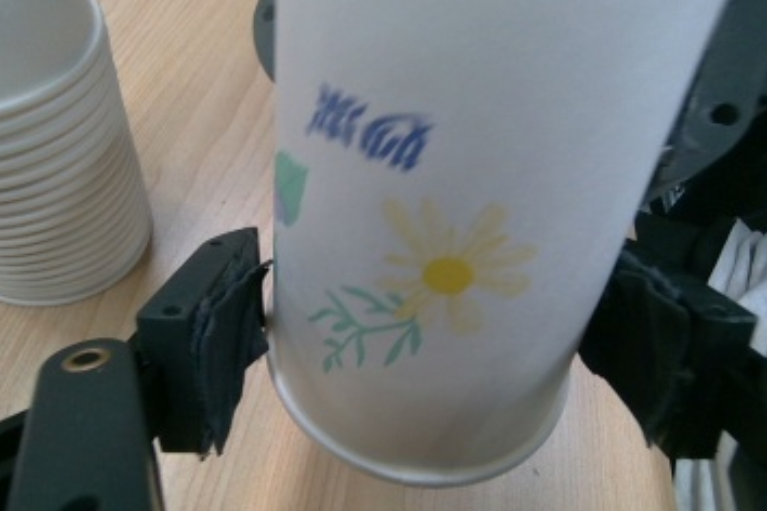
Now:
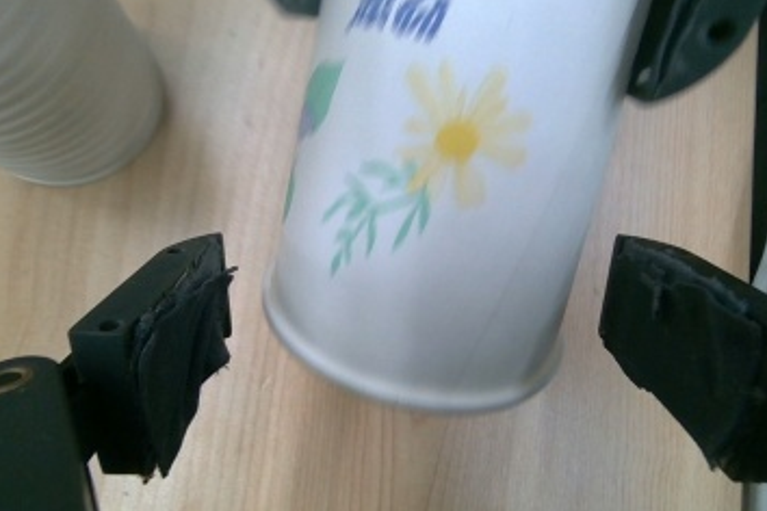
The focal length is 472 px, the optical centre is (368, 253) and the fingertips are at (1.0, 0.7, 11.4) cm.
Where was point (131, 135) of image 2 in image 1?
[112, 266]
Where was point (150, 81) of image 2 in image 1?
[144, 224]
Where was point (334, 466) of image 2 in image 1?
out of view
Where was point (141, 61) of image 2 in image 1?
[141, 206]
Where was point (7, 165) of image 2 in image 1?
out of view
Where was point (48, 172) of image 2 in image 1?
[17, 287]
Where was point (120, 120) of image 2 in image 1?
[108, 250]
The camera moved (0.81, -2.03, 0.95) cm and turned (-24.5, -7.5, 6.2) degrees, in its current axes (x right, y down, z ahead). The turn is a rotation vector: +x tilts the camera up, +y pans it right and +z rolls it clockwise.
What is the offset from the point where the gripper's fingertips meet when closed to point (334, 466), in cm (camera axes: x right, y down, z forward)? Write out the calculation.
In image 1: out of view, so can't triangulate
Depth ≈ 16.9 cm
Right of the camera = (x − centre x) × depth ÷ focal length = (334 − 368) × 16.9 ÷ 472 = -1.2 cm
Down from the camera = (y − centre y) × depth ÷ focal length = (466 − 253) × 16.9 ÷ 472 = 7.6 cm
From the fingertips = (right, down, depth) − fingertips = (-1.2, 7.6, 16.9) − (1.0, 0.7, 11.4) = (-2.2, 6.9, 5.5) cm
Would closing now pinch that exact spot? no
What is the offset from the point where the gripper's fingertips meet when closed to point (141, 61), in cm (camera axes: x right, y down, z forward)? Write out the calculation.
In image 1: (141, 206)
Lens distortion: small
Without the rotation = (141, 206) rotated by (24.5, 7.5, -6.2) degrees = (174, 14)
Shift in y = 14 − 61 = -47 px
Pixels from centre = 14 − 253 = -239 px
Depth = (focal length × move down − pixels from centre × move ahead) ÷ shift = (472 × (-2.03) − (-239) × 0.95) ÷ (-47) = (-958.16 − (-227.05)) ÷ (-47) = -731.11 ÷ (-47) = 15.6 cm
Right of the camera = (x − centre x) × depth ÷ focal length = (141 − 368) × 15.6 ÷ 472 = -7.5 cm
Down from the camera = (y − centre y) × depth ÷ focal length = (61 − 253) × 15.6 ÷ 472 = -6.3 cm
From the fingertips = (right, down, depth) − fingertips = (-7.5, -6.3, 15.6) − (1.0, 0.7, 11.4) = (-8.5, -7.0, 4.2) cm
Would closing now pinch that exact spot? no
